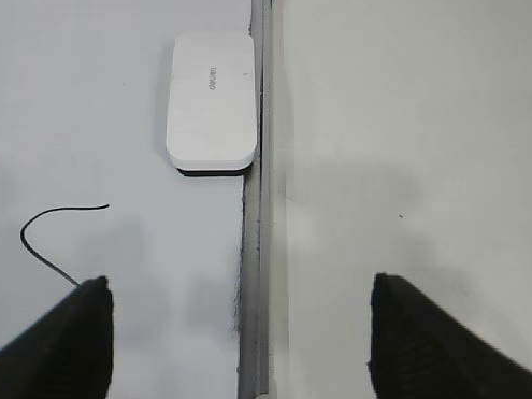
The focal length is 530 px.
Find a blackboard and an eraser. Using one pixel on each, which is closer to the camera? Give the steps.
Blackboard: at (60, 90), depth: about 41.0 cm
Eraser: at (213, 114), depth: about 35.9 cm
Comparison: 35.9 < 41.0
Closer to the camera: eraser
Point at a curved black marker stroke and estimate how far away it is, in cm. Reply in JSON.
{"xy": [23, 231], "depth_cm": 33.6}
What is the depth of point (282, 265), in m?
0.332
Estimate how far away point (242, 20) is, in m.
0.463
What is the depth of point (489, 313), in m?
0.317
